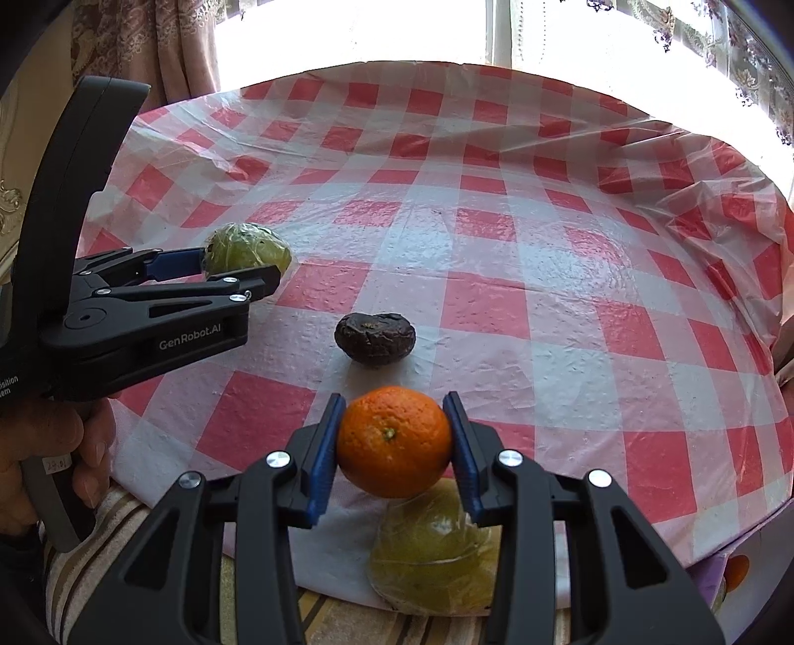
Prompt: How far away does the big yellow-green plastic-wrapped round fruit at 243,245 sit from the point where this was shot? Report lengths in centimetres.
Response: Looks like 16.2 cm.

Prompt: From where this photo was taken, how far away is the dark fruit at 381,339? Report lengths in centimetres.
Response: The camera is 14.5 cm from the dark fruit at 381,339.

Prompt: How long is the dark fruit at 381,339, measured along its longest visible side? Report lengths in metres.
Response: Best guess, 0.041 m.

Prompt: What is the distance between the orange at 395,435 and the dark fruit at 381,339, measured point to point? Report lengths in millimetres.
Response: Around 62 mm, point to point.

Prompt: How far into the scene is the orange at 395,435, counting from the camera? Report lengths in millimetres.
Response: 89 mm.

